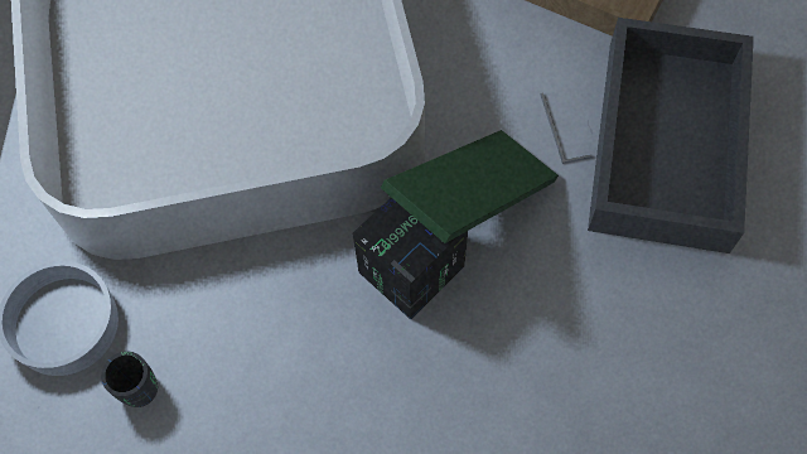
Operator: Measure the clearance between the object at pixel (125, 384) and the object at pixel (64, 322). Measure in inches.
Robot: around 0.9 inches
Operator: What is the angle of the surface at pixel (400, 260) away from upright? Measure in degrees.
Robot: around 90 degrees
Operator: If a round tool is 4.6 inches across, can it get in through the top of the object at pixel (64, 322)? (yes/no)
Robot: no
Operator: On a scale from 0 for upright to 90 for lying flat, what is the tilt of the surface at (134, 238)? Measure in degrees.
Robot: around 0 degrees
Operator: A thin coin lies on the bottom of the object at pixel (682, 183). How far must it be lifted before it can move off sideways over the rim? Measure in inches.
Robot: around 1.2 inches
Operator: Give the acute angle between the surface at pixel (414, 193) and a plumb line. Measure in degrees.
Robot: around 55 degrees
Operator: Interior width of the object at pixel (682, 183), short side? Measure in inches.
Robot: around 3.7 inches
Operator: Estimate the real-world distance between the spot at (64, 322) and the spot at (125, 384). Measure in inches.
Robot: around 2.8 inches
